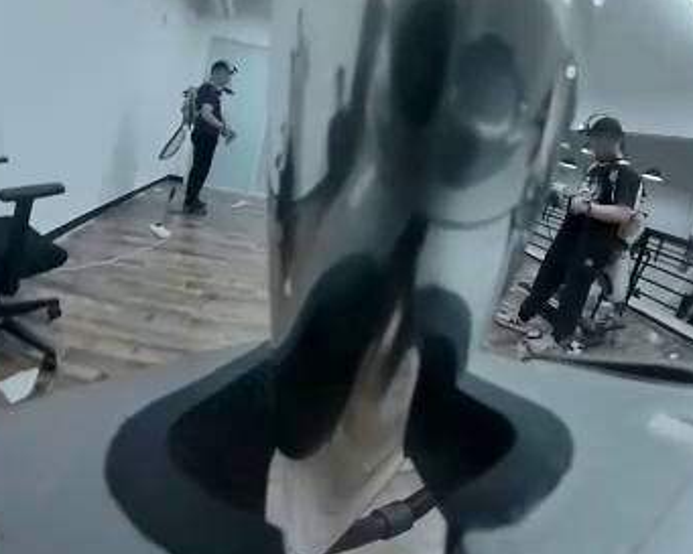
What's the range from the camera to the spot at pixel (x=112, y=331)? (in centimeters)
129.8 centimeters
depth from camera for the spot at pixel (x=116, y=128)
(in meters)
2.203 meters
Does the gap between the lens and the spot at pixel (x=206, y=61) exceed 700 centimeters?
nope
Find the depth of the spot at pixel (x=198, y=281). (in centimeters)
195.3 centimeters
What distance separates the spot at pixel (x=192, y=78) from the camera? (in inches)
140.6 inches
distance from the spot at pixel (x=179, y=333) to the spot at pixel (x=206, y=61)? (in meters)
4.266 meters
